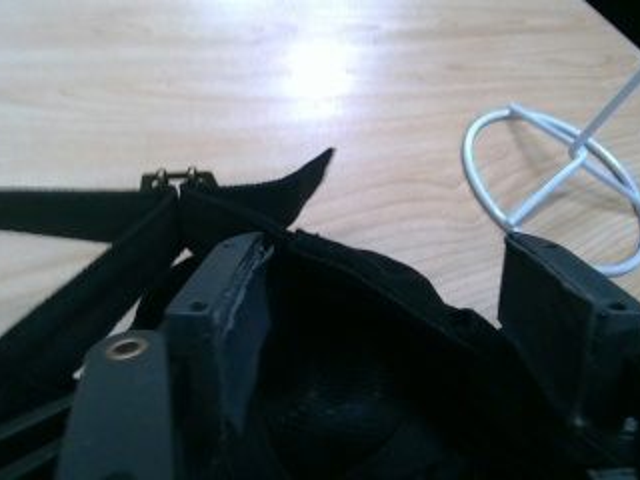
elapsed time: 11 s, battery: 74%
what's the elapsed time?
The elapsed time is 11 s.
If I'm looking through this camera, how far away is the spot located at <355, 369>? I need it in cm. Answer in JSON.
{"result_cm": 9.7}
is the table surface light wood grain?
Yes, the tabletop has a light wood-grain finish.
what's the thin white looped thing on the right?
It looks like a white cable or cord tied in a loose loop.
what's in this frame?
Dark gripper jaws over a black fabric item with straps, lying on a light wood-grain table with a looped white cord to the right.
